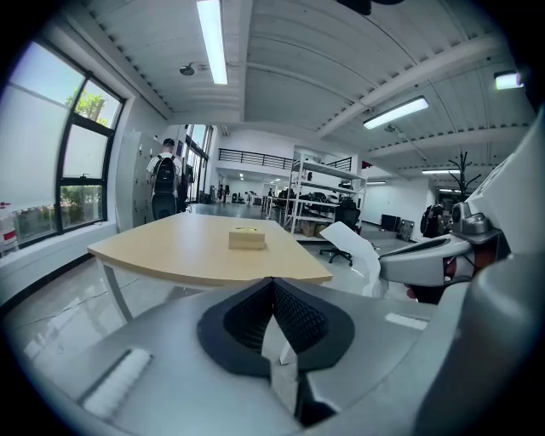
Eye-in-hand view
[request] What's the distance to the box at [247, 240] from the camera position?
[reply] 0.55 meters
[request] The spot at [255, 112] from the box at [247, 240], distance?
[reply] 2.97 meters
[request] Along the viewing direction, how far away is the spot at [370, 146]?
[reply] 2.80 meters
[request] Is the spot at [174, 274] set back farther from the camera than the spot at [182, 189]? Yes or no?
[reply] no
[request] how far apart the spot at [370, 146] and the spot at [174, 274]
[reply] 4.48 meters
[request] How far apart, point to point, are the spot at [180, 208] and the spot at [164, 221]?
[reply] 2.63 meters
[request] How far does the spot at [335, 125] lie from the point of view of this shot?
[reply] 2.18 meters
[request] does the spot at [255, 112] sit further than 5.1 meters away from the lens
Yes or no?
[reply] no
